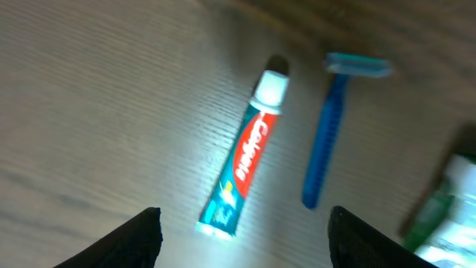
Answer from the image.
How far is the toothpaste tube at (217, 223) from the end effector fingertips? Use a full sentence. Right now, the toothpaste tube at (217, 223) is 114 millimetres from the gripper tips.
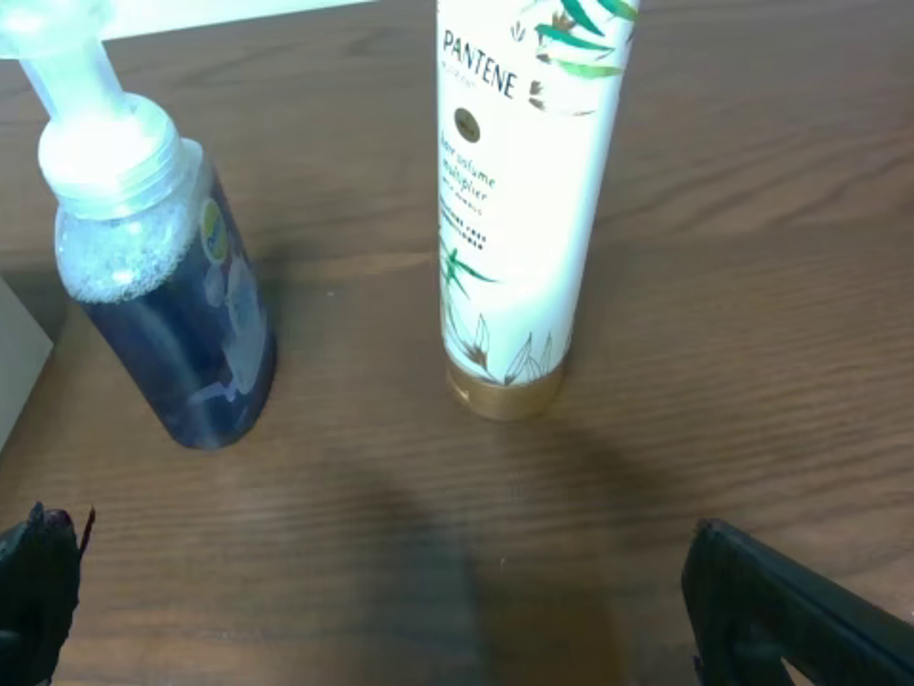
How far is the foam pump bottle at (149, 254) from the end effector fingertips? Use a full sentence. Right now, the foam pump bottle at (149, 254) is 132 millimetres from the gripper tips.
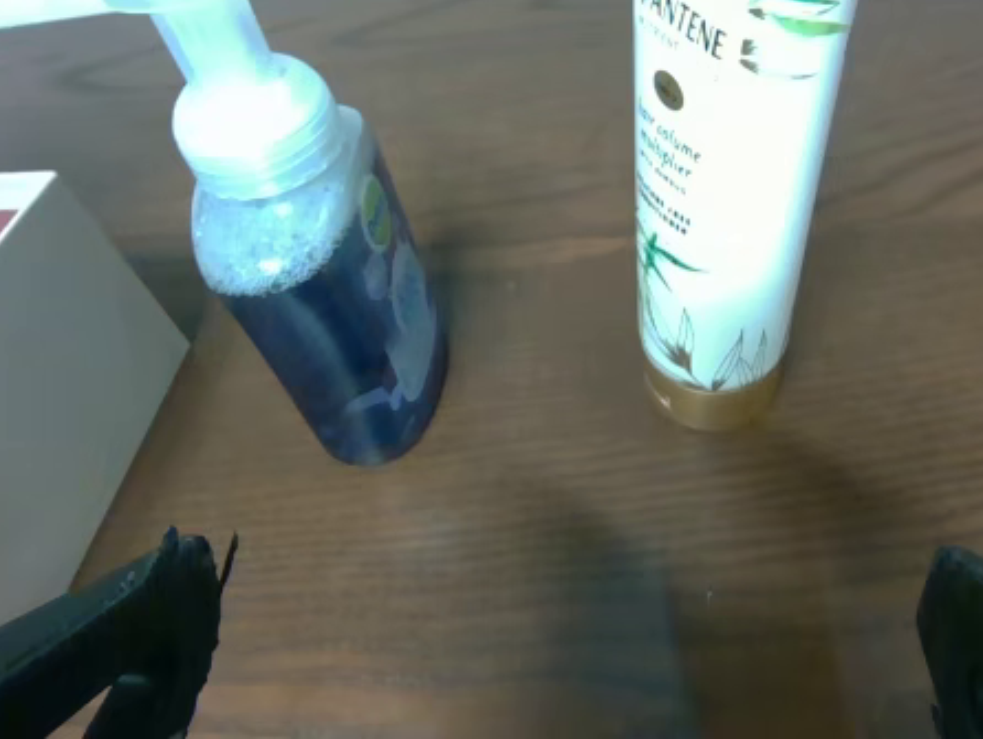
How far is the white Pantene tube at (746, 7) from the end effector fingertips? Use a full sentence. Right now, the white Pantene tube at (746, 7) is 113 millimetres from the gripper tips.
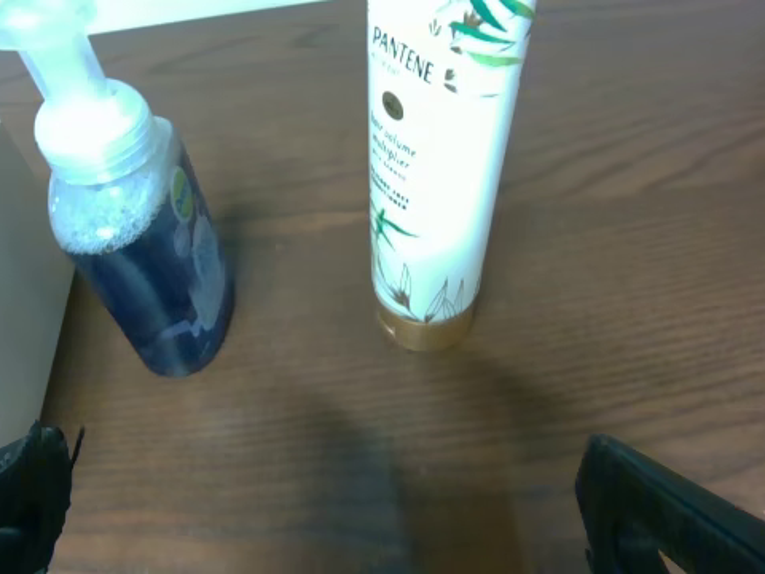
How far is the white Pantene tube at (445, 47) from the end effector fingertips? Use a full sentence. Right now, the white Pantene tube at (445, 47) is 113 millimetres from the gripper tips.
